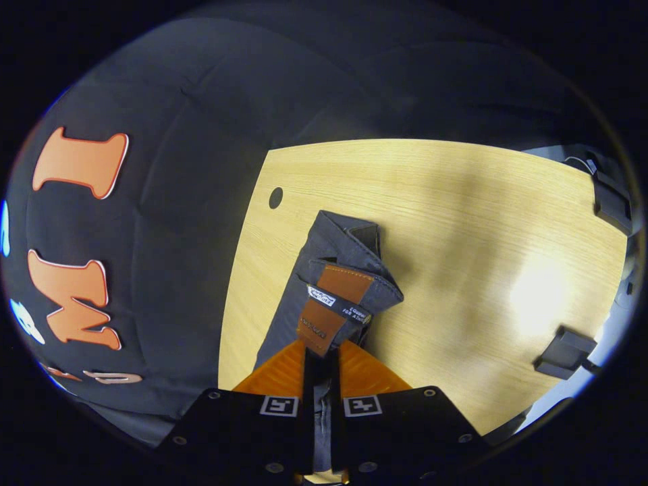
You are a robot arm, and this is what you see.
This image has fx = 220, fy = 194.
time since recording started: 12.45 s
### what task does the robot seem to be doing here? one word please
folding

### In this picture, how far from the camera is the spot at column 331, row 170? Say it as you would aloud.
Thirty-seven centimetres

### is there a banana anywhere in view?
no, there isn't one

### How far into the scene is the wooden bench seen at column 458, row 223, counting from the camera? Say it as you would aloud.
Twenty-one centimetres

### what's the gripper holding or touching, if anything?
it seems to be gripping a dark piece of fabric with a brown patch on it.

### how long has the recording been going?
it's been going for 12.45 s.

